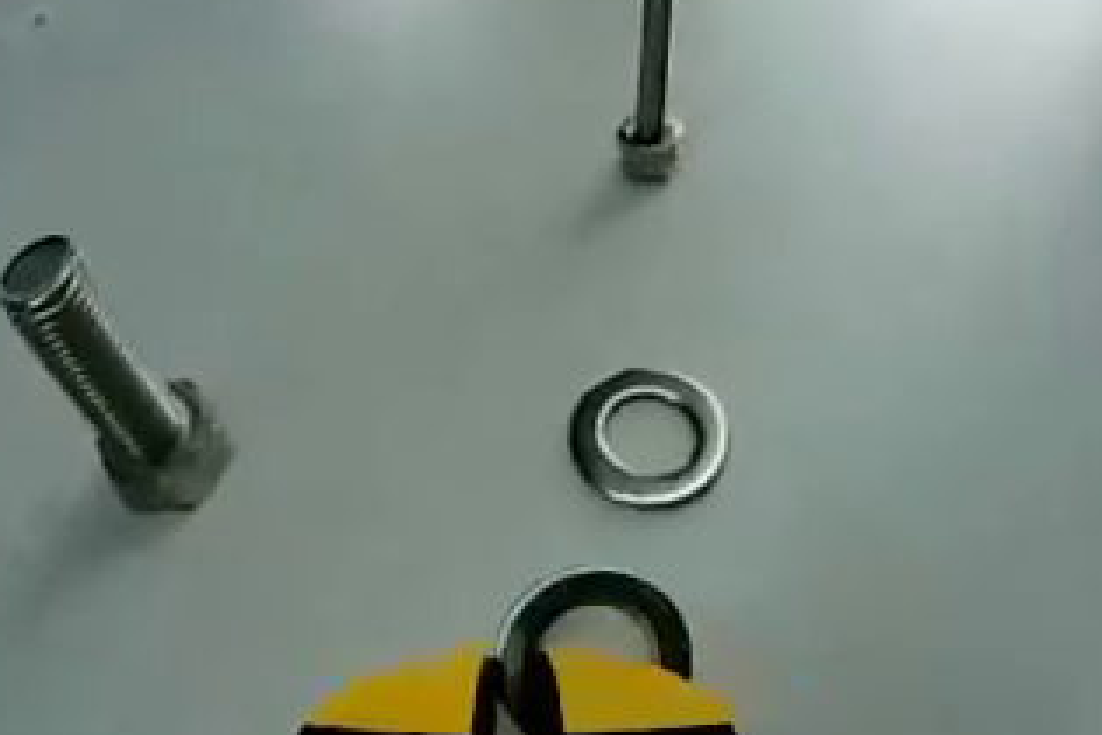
the washer at pixel (606, 470) measured width:
1.4 inches.
depth to the washer at pixel (606, 470):
6.2 inches.
